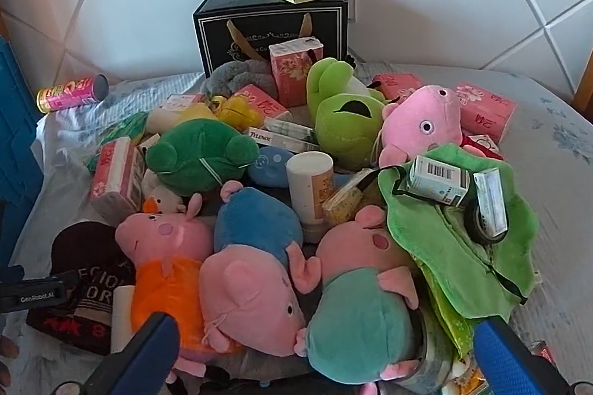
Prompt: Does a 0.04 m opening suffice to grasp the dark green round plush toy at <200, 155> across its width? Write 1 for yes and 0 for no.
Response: 0

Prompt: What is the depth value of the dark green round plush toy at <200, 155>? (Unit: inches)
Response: 15.5

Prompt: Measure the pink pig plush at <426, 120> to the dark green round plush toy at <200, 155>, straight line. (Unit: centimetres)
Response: 26.1

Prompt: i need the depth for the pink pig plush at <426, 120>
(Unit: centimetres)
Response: 38.0

